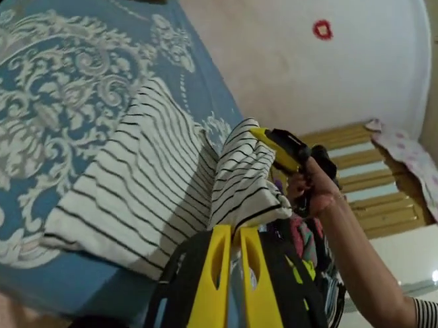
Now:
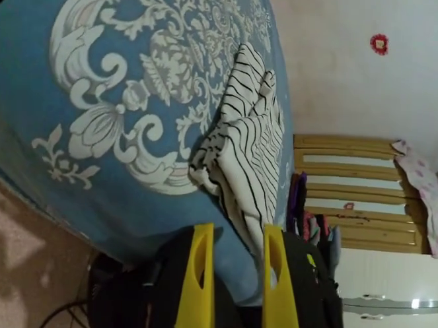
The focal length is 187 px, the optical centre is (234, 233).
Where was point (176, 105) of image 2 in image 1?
[18, 184]
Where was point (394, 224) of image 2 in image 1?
[389, 204]
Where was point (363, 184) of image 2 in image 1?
[348, 174]
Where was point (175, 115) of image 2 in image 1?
[17, 194]
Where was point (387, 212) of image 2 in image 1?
[379, 195]
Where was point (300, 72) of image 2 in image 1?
[254, 84]
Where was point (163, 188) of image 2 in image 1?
[20, 264]
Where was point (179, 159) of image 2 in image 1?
[26, 234]
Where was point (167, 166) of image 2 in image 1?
[15, 245]
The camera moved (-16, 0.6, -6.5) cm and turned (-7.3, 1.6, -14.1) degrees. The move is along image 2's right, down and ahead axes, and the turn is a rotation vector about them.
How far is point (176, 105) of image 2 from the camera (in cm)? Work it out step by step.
Same point in image 1: (18, 184)
Lens distortion: too large to triangulate
Depth by eye ~ 16.0 cm
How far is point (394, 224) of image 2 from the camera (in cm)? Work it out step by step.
Same point in image 1: (389, 204)
Lens distortion: too large to triangulate
Depth by eye ~ 205.4 cm
